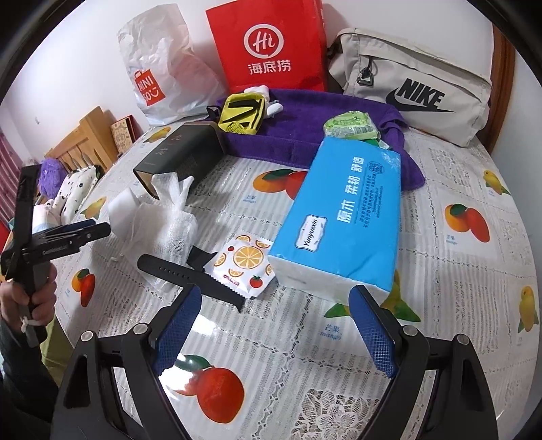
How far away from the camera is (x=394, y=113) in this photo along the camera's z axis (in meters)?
0.277

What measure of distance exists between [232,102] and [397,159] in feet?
0.986

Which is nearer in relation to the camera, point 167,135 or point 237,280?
point 237,280

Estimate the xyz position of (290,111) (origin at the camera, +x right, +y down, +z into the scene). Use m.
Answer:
(0.029, -0.236, 0.367)

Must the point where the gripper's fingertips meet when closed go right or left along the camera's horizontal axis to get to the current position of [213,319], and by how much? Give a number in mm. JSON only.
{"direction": "left", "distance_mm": 56}

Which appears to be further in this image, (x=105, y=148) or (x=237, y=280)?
(x=105, y=148)

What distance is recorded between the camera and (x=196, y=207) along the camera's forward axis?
0.254 m

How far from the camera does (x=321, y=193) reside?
159 mm

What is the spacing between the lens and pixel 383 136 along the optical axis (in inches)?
10.37

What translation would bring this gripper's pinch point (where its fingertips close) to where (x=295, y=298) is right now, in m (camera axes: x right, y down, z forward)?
(0.016, 0.022, 0.043)

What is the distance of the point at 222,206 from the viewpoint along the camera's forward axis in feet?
0.813

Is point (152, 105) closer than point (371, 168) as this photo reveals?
No

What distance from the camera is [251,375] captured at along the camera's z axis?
138 mm

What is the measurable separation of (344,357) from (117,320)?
0.240 metres

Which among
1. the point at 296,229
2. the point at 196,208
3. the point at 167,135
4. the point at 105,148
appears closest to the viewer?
the point at 296,229

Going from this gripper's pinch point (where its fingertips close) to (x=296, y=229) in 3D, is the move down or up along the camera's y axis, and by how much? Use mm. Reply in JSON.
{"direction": "up", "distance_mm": 37}

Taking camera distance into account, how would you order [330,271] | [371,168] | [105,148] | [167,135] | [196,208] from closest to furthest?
[330,271], [371,168], [196,208], [167,135], [105,148]

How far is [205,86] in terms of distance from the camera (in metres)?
0.385

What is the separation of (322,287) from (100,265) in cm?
30.1

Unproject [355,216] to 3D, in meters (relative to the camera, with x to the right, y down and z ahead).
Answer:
(0.057, -0.010, 0.141)

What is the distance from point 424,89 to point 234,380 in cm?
48.9

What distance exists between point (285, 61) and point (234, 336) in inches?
18.58

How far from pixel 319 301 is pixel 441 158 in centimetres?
31.0

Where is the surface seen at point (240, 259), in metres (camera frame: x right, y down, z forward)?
(-0.033, 0.028, 0.195)

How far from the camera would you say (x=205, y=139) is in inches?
10.05

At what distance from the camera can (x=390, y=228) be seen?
0.434ft

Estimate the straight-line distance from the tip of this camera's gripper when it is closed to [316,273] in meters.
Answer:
0.027
